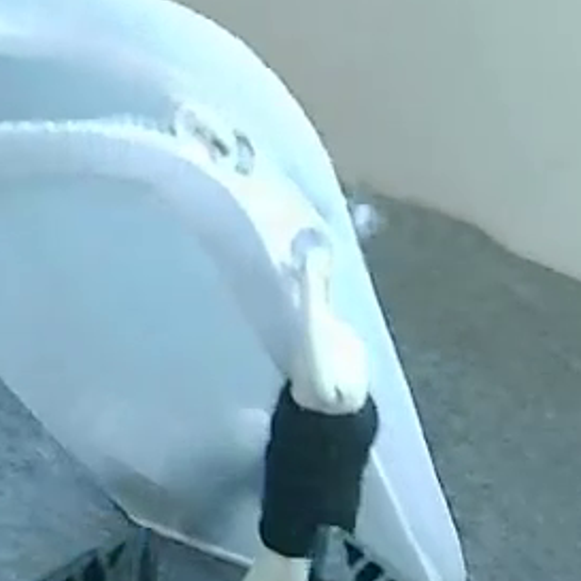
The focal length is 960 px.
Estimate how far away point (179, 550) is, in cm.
32.3
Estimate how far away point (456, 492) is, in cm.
36.1
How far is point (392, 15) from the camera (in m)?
0.54
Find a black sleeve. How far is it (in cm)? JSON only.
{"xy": [313, 471], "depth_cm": 14.5}
